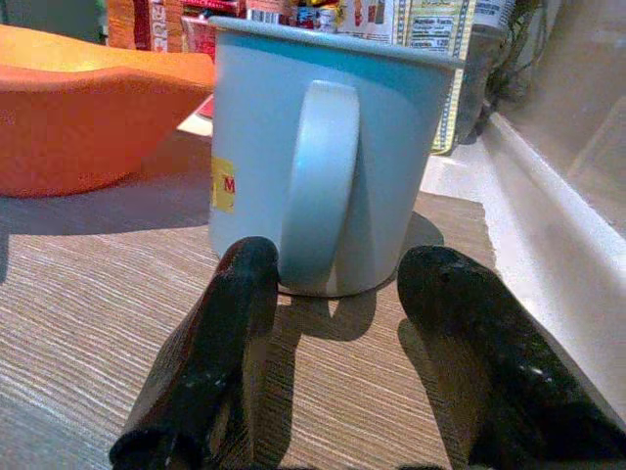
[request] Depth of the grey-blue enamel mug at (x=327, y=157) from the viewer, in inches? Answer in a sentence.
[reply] From where the picture was taken, the grey-blue enamel mug at (x=327, y=157) is about 3.2 in away.
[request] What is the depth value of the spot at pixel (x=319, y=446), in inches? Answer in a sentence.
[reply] In camera coordinates, the spot at pixel (x=319, y=446) has a depth of 3.3 in.
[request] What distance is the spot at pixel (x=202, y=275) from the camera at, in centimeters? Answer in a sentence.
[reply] The spot at pixel (x=202, y=275) appears at a camera distance of 13.4 cm.
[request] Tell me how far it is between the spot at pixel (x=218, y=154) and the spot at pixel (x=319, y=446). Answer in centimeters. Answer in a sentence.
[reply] The spot at pixel (x=218, y=154) and the spot at pixel (x=319, y=446) are 8.8 cm apart.
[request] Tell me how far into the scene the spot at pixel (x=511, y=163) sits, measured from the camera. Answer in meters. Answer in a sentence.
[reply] The z-distance from the camera to the spot at pixel (x=511, y=163) is 0.303 m.
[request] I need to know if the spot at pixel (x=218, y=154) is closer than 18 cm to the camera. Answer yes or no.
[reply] Yes.
